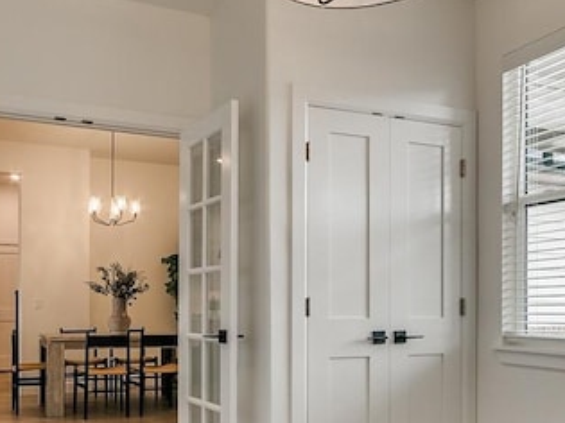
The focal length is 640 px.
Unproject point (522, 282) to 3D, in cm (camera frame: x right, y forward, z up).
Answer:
(123, 337, -37)

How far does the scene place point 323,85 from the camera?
332 centimetres

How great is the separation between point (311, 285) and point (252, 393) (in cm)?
62

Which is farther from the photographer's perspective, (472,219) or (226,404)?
(472,219)

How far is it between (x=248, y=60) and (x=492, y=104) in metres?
1.33

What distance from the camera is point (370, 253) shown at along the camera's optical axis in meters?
3.30

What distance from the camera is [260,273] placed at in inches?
124

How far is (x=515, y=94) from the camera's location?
139 inches

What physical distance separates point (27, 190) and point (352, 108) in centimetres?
530

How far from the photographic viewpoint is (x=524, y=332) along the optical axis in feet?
10.9

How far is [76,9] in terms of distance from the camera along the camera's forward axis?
3.58 metres

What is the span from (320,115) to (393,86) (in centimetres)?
50

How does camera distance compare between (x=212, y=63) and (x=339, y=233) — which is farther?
(x=212, y=63)

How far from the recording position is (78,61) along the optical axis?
139 inches

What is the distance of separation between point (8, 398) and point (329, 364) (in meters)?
4.98

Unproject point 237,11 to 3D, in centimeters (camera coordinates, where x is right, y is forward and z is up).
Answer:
(-25, 355, 104)

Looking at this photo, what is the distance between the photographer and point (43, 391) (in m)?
6.08

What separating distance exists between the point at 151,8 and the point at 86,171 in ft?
14.6

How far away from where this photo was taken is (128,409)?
6.02 meters

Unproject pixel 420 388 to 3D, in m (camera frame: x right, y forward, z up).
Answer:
(0.73, 3.35, -0.93)

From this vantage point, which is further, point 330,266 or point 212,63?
point 212,63
